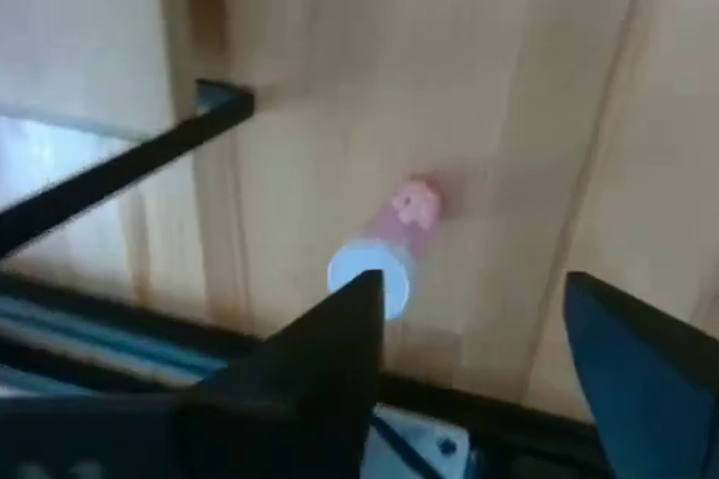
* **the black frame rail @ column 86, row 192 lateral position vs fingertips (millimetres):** 97 to the left
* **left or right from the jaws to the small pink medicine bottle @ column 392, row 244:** left
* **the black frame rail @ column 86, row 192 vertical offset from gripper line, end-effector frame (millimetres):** 15 up
